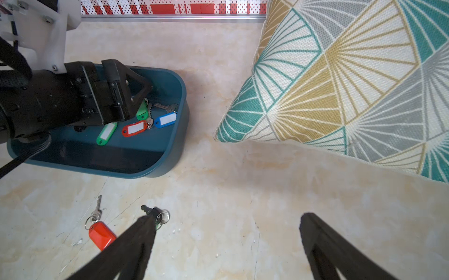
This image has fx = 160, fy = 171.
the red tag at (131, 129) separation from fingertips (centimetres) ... 26.5
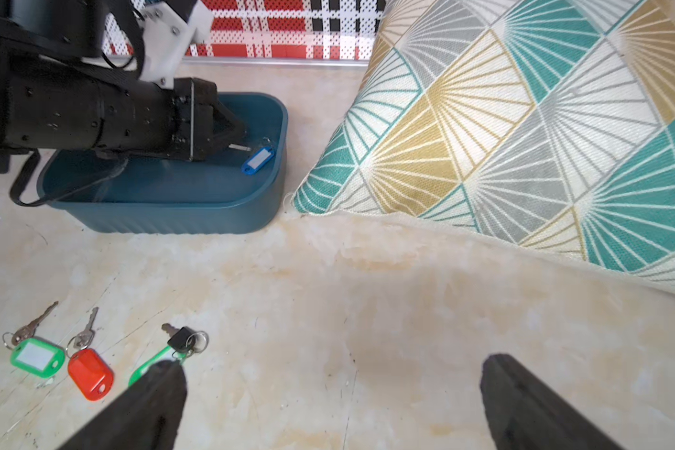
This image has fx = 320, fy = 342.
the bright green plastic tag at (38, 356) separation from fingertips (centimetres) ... 32.9
